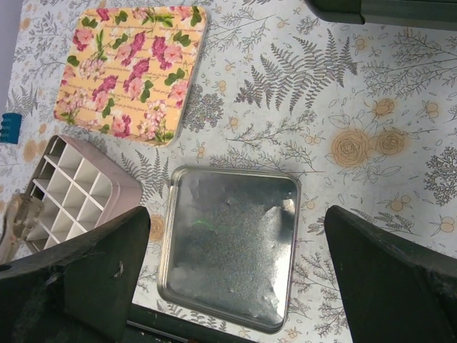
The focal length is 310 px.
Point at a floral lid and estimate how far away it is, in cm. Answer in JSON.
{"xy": [136, 46], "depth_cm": 50.9}
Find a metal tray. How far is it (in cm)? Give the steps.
Pixel: (232, 217)
Edge pixels: (220, 317), (238, 170)
Size in the image = √((238 - 220)² + (317 - 170)²) = 148 px
Actual size ≈ 18.8 cm
Distance = focal length × actual size / size in the image = 310 × 18.8 / 148 = 39.4 cm
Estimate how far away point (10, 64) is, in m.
0.735
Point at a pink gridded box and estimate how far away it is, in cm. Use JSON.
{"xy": [87, 191], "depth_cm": 45.2}
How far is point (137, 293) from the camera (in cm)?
45.3
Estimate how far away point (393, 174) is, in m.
0.323
